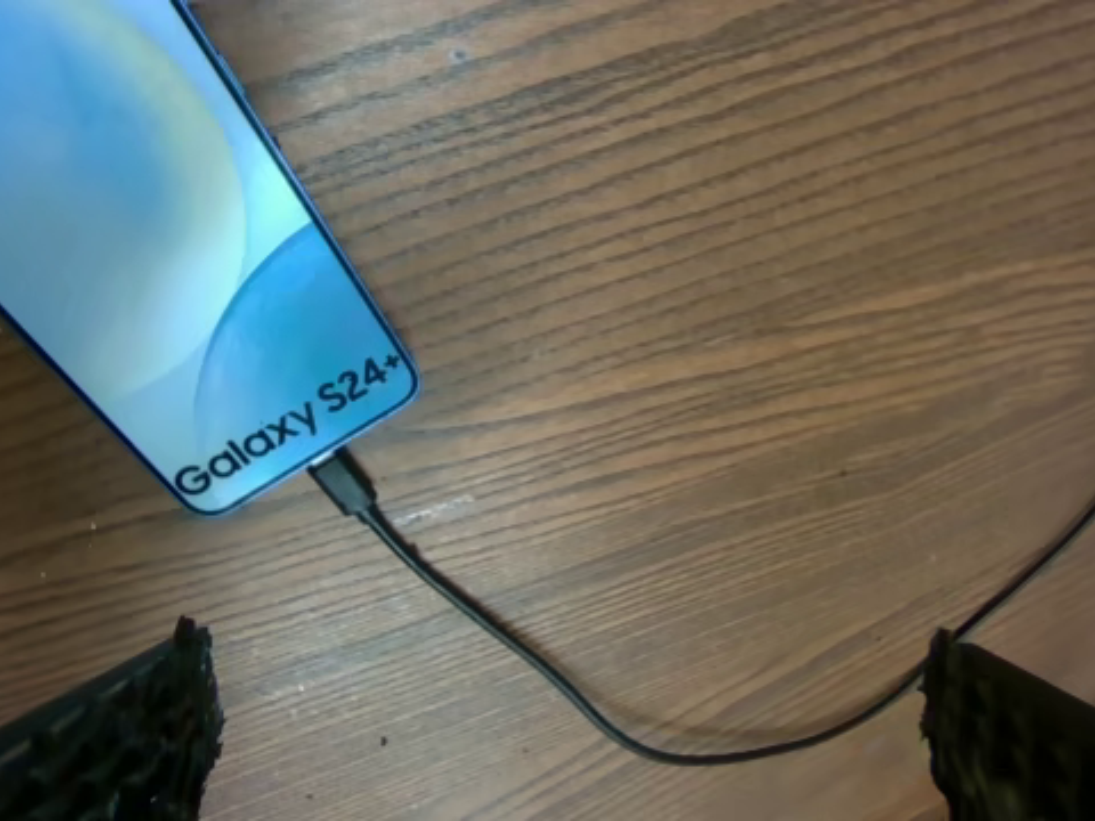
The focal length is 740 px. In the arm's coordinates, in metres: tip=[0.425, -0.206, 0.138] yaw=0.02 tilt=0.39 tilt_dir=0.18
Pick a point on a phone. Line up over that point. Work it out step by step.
Phone: pixel (51, 126)
Going straight down, the gripper lands at: (392, 360)
Error right in the picture ≈ -0.070 m
Error up in the picture ≈ 0.062 m
Picture right, in the arm's axes = (cos(yaw), sin(yaw)) = (cos(0.02), sin(0.02)) = (1.000, 0.020)
Picture up, in the arm's axes = (-sin(yaw), cos(yaw)) = (-0.020, 1.000)
Move = error right × picture right + error up × picture up = -0.070 × (1.000, 0.020) + 0.062 × (-0.020, 1.000) = (-0.071, 0.061) m
Target = tip + move = (0.425, -0.206) + (-0.071, 0.061) = (0.354, -0.145) m
Length of the move = √((-0.071)² + 0.061²) = 0.094 m
Lined up before moving (within 0.02 m)? 0.094 ≥ 0.02, so no
